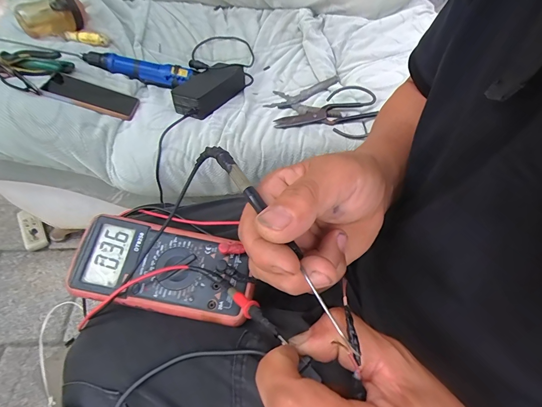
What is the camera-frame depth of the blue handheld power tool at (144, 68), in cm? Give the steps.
Opposite edges: (81, 57), (190, 78)
Physical size across the line of sight ≈ 24.4 cm
Apparent size = √((190 − 81)² + (78 − 57)²) = 111 px
Focal length ≈ 320 px
Depth = focal length × physical size / apparent size = 320 × 24.4 / 111 = 70.3 cm
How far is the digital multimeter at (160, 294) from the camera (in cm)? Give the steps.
Opposite edges: (75, 254), (254, 288)
Physical size across the line of sight ≈ 19.1 cm
Apparent size = √((254 − 75)² + (288 − 254)²) = 182 px
Depth = focal length × physical size / apparent size = 320 × 19.1 / 182 = 33.6 cm
